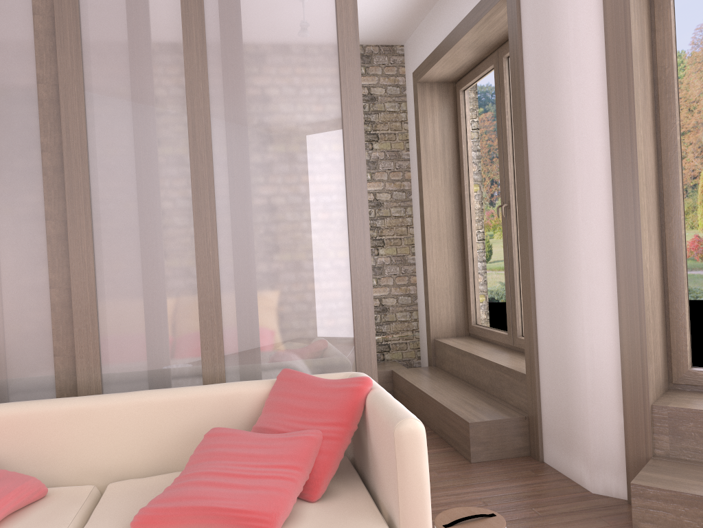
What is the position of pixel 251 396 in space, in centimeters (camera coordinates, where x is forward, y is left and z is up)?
(251, 41, -55)

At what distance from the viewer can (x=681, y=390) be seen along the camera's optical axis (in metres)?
3.10

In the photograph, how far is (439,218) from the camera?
5.43 meters

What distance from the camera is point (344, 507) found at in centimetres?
200

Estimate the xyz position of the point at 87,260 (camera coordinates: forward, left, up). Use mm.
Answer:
(2668, 1157, 14)

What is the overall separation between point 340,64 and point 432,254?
283 cm

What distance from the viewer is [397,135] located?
19.1ft

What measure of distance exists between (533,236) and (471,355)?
1344 mm

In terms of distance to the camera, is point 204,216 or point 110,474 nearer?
point 110,474

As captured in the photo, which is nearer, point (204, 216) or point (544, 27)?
point (204, 216)

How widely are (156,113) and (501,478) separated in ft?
8.44

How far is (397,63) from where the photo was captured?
5.81 m

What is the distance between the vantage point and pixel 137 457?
2.43 metres

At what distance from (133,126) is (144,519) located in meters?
1.66

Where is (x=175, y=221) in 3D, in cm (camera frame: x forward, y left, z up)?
(275, 80, 19)

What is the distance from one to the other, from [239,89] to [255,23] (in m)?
0.31

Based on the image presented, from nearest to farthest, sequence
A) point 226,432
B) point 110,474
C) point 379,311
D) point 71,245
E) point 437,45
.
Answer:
1. point 226,432
2. point 110,474
3. point 71,245
4. point 437,45
5. point 379,311

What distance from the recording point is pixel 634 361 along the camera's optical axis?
2882mm

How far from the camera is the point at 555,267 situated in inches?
130

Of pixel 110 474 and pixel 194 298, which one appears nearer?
pixel 110 474

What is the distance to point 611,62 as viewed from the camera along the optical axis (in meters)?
2.89

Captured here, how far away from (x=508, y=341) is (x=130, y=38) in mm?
3330

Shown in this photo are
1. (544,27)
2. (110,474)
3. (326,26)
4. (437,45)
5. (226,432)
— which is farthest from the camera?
(437,45)
